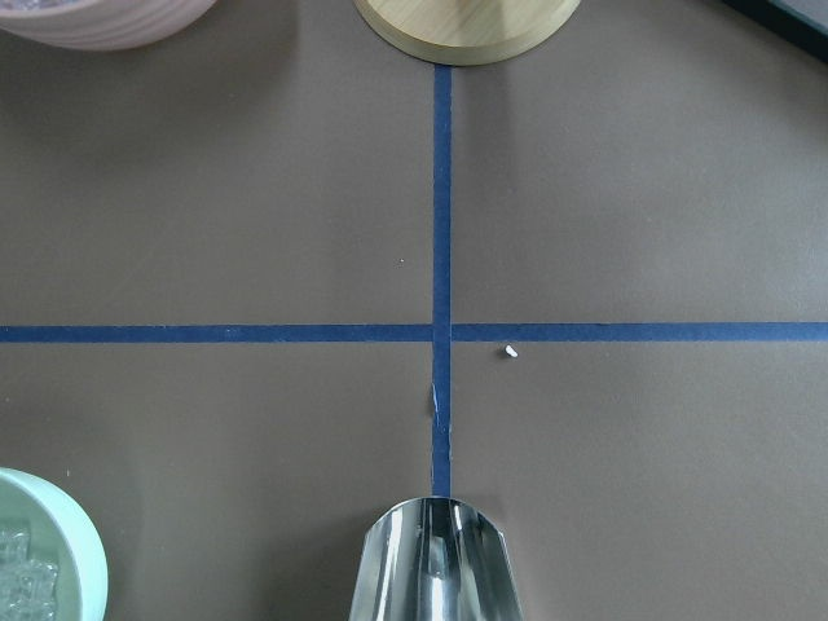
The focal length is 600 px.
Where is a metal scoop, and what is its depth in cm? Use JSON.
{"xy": [435, 562], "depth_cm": 30.3}
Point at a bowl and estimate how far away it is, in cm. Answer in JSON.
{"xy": [82, 25], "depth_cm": 30.8}
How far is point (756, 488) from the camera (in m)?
0.31
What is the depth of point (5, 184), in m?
0.37
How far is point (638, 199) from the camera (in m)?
0.33
